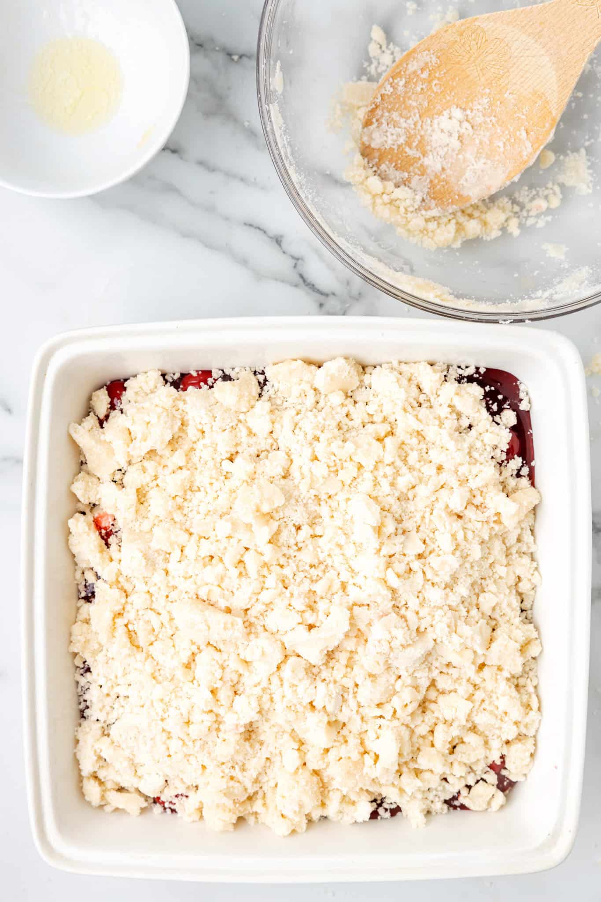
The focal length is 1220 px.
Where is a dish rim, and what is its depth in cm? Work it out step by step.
Position in the image: (292, 334)
Edge pixels: (26, 668), (589, 497)
Size in the image = sqrt((589 - 26)^2 + (668 - 497)^2) = 588 px
Physical size: about 23.9 cm
Depth = focal length * physical size / size in the image = 1220 * 23.9 / 588 = 49.6 cm
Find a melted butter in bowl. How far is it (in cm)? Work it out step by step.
Position in the image: (75, 85)
Edge pixels: (68, 37), (82, 134)
Size in the image = sqrt((82 - 68)^2 + (134 - 37)^2) = 98 px
Physical size: about 4.4 cm
Depth = focal length * physical size / size in the image = 1220 * 4.4 / 98 = 54.8 cm
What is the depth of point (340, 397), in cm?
50.4
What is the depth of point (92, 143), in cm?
55.3
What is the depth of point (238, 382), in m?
0.509
